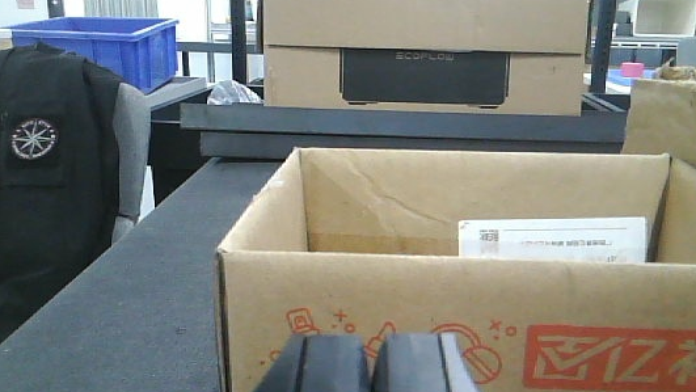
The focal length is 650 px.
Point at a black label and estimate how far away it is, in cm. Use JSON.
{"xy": [425, 79], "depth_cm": 99.5}
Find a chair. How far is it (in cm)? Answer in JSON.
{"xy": [34, 184], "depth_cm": 103.1}
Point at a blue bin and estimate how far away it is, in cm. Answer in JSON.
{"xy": [93, 45], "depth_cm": 141.1}
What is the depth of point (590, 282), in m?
0.21
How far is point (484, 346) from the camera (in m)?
0.22
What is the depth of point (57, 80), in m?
1.05
